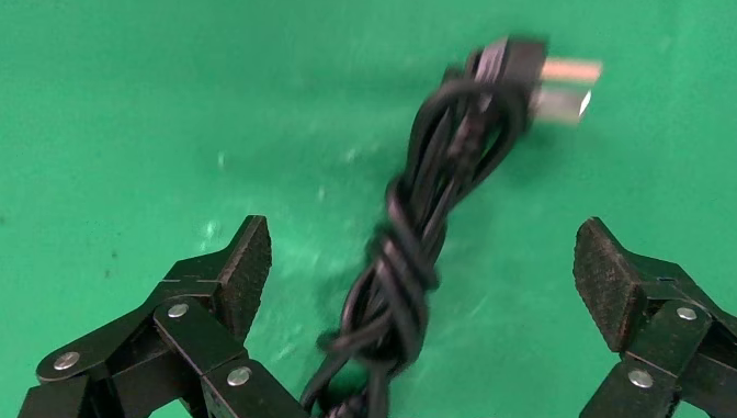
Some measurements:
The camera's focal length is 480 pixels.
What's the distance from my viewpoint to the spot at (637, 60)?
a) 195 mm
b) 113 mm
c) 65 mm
a
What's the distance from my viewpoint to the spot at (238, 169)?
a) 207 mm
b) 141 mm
a
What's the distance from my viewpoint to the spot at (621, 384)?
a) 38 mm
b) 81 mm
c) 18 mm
b
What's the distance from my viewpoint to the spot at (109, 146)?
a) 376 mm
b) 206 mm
b
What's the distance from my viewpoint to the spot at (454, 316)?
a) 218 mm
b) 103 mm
a
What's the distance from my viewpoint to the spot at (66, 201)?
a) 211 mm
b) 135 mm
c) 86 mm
a
